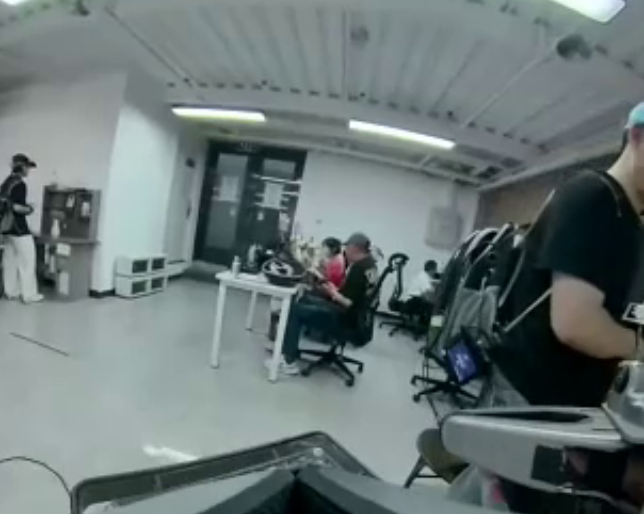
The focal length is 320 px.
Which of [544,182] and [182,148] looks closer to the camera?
[544,182]

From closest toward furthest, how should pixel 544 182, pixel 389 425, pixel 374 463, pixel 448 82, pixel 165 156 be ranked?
1. pixel 374 463
2. pixel 389 425
3. pixel 448 82
4. pixel 544 182
5. pixel 165 156

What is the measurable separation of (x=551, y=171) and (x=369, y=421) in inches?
146.69

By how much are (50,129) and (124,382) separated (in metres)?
3.805

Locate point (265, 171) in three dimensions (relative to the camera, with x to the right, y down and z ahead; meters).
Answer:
(-0.936, -1.462, 5.426)

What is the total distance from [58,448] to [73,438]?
0.110 meters

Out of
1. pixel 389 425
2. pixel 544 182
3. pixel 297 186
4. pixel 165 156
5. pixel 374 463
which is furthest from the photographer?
pixel 297 186

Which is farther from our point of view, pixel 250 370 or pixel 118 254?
pixel 118 254

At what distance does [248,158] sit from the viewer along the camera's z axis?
5.439 metres

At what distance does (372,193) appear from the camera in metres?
5.431

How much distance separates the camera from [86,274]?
3.436 m

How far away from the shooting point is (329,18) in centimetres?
247.2

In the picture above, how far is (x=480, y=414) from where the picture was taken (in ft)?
0.611

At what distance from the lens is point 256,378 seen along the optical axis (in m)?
2.457

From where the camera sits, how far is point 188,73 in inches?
146.98

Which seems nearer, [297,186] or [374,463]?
[374,463]

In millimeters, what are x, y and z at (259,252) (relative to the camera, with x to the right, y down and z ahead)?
(-606, -49, 3096)

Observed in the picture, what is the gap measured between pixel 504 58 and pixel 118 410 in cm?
393.4

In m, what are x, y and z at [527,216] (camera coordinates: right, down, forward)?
(2.714, -0.603, 3.997)

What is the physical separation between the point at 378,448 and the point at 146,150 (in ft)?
15.008

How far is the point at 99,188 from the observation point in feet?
11.391

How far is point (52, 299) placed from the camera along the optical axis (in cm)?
307.7

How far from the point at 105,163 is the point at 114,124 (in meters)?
0.491
